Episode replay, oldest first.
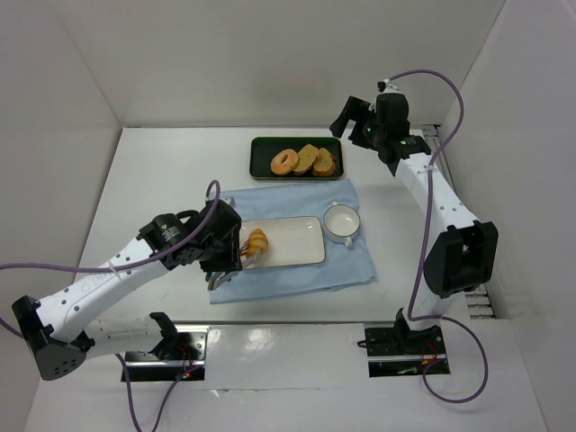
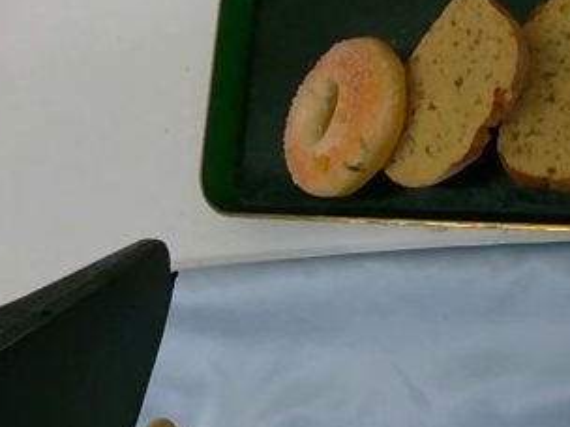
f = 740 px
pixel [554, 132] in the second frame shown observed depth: 35.6 centimeters
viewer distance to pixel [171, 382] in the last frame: 52.3 centimeters
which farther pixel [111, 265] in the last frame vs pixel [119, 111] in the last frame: Pixel [119, 111] in the last frame
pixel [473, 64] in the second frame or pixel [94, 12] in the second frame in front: Pixel [473, 64] in the second frame
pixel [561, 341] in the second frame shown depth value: 35.6 centimeters
